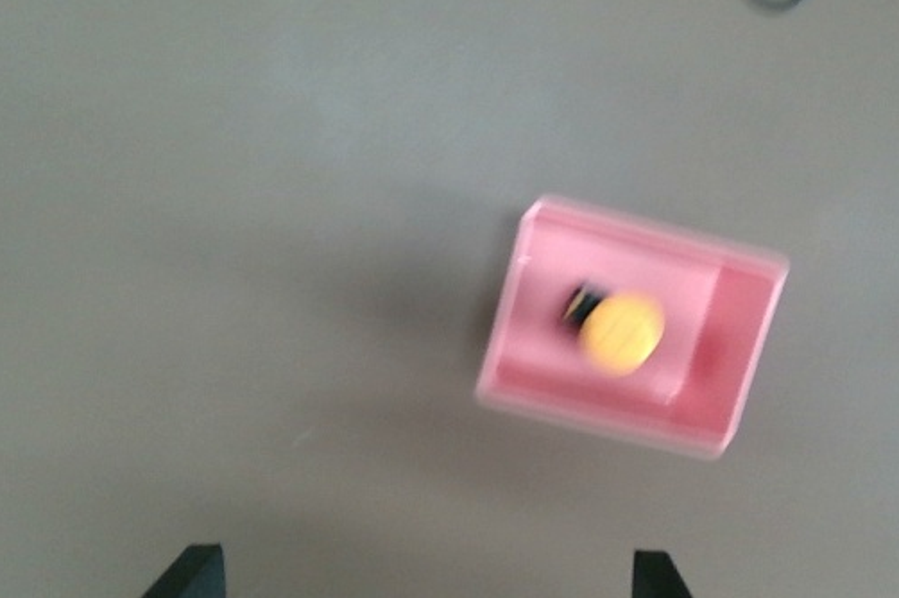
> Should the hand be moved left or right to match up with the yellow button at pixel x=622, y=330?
Looks like right.
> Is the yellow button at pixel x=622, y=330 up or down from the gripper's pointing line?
It's up.
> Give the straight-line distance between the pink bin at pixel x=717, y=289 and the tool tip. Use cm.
Looks like 31.7 centimeters.
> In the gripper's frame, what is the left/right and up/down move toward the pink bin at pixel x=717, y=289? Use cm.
It's 15.9 centimeters to the right and 4.4 centimeters up in the gripper's frame.
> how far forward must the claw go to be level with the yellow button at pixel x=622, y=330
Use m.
0.201 meters or so.
